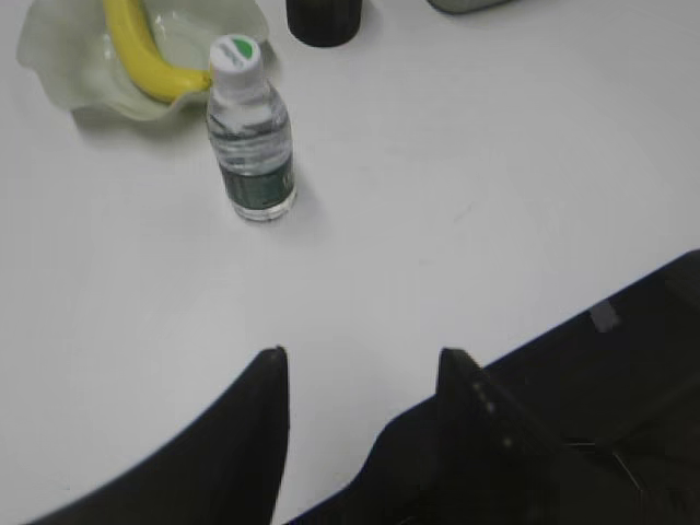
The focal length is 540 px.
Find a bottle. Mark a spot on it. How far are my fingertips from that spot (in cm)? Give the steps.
Where the fingertips would meet: pixel (362, 401), depth ≈ 12.0 cm
Bottle: pixel (248, 126), depth ≈ 34.6 cm
Ahead = object depth − fingertip depth = 34.6 − 12.0 = 22.6 cm
Right of the fingertips ≈ -6.8 cm
Down from the fingertips ≈ -11.0 cm
Total distance = √(ahead² + right² + down²) = √(22.6² + (-6.8)² + (-11.0)²) = 26.0 cm
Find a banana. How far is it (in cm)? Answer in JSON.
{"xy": [164, 81], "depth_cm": 48.2}
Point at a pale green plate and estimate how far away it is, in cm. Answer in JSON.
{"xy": [63, 38], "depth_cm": 50.8}
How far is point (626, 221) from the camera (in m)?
0.477
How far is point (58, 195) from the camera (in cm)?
46.4
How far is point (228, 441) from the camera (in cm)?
8.0
